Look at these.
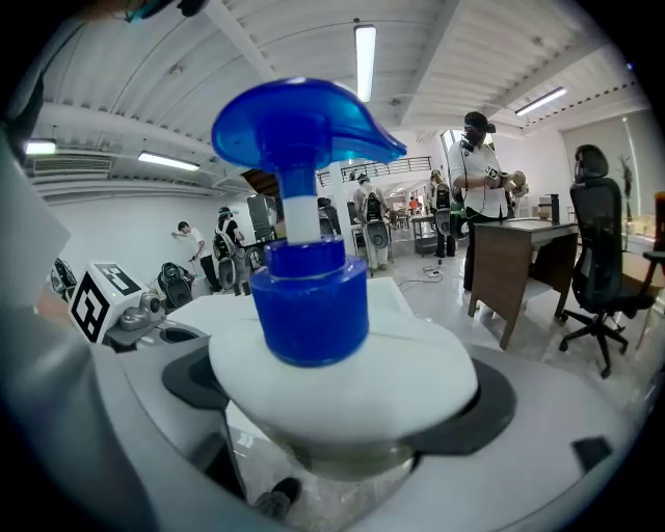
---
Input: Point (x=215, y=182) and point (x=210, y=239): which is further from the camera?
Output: point (x=210, y=239)
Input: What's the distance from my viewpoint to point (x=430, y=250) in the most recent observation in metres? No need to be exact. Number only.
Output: 2.8
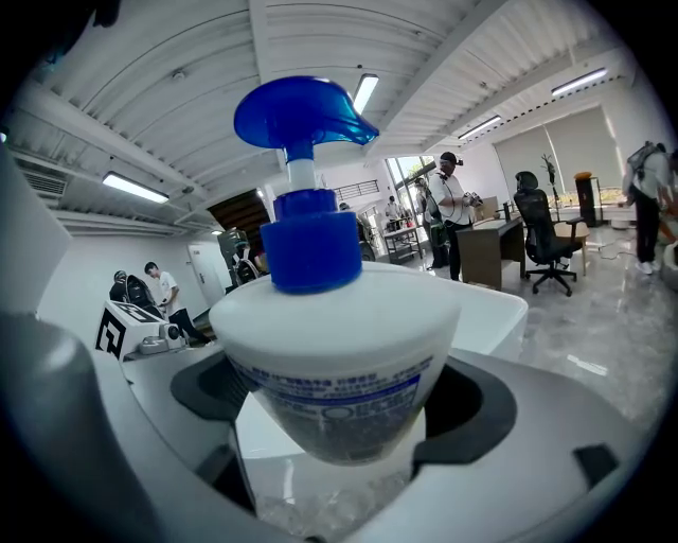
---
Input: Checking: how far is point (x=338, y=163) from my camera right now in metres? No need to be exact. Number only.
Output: 3.2
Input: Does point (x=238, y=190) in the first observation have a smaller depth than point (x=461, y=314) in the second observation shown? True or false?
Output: false
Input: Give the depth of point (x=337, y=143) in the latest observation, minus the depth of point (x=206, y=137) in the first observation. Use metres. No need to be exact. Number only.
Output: 1.0
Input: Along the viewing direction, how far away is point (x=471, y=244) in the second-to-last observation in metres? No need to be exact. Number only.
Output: 1.0
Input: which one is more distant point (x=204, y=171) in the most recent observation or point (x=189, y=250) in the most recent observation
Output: point (x=189, y=250) in the most recent observation
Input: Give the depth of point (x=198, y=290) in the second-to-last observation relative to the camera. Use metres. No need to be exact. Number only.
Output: 2.7
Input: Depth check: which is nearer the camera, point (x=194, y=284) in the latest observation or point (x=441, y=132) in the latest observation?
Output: point (x=441, y=132) in the latest observation
